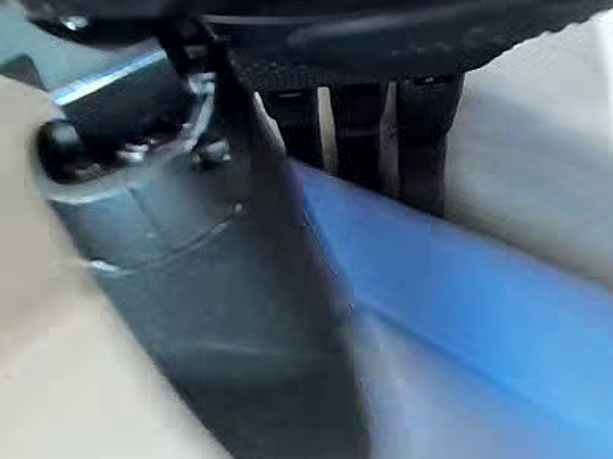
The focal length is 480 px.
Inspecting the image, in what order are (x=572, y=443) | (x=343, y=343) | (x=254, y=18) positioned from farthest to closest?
(x=572, y=443) → (x=343, y=343) → (x=254, y=18)

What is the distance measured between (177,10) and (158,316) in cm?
3.6

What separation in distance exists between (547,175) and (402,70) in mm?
85

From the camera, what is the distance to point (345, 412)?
0.085 meters

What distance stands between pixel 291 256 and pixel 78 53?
0.035 meters

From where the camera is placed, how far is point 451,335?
12.8 cm

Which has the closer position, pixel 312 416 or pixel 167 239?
pixel 167 239

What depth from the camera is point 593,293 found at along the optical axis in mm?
107

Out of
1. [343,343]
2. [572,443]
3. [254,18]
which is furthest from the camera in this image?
[572,443]

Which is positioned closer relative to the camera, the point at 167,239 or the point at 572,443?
the point at 167,239

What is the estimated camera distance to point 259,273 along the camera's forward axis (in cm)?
6.2

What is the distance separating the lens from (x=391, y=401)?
157mm

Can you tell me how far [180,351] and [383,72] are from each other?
4.7 cm

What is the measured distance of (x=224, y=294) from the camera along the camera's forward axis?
0.202 ft

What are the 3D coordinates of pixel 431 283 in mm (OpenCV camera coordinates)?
(32, 14, 125)

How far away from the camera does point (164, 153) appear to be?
53mm

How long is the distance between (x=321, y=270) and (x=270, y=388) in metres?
0.019

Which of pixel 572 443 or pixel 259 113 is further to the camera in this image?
pixel 572 443

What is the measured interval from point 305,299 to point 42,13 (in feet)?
0.152

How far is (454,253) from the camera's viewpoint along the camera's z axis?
0.120 meters

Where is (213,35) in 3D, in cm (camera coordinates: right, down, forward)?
(-1.1, -2.3, 5.5)

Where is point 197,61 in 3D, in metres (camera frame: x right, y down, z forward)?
(-0.013, -0.020, 0.056)

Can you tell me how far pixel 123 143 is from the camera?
5.6cm
